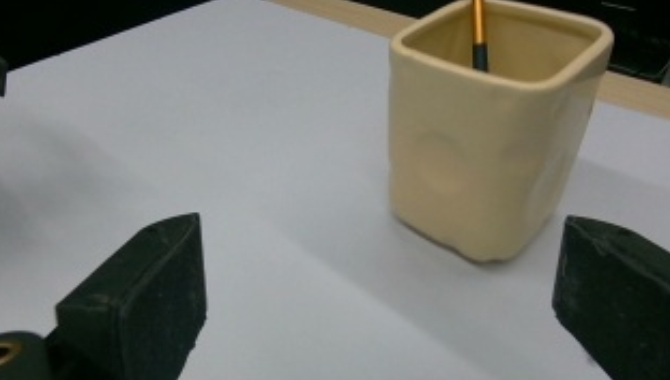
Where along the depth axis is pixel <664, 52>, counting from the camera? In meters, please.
1.725
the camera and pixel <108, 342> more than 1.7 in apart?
yes
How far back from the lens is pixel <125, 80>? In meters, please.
0.459
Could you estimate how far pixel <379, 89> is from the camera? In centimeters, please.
41.2
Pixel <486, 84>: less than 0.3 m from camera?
yes
